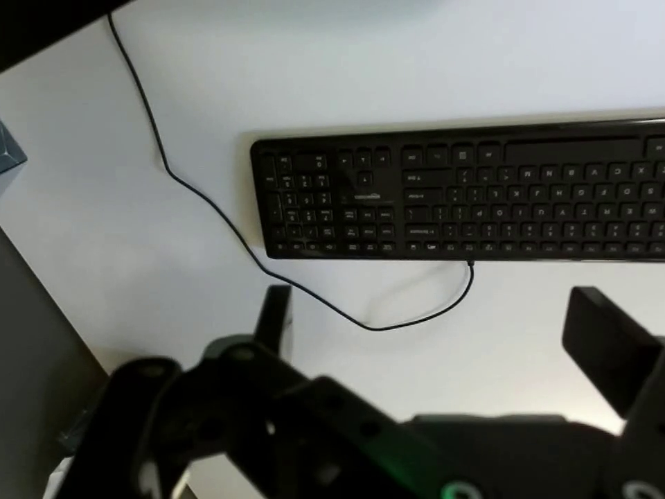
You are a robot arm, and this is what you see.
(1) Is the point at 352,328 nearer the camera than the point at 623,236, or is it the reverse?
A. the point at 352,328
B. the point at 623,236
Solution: B
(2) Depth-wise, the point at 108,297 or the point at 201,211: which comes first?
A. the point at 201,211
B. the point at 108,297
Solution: A
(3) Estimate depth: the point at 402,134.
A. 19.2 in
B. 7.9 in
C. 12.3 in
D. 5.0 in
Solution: A
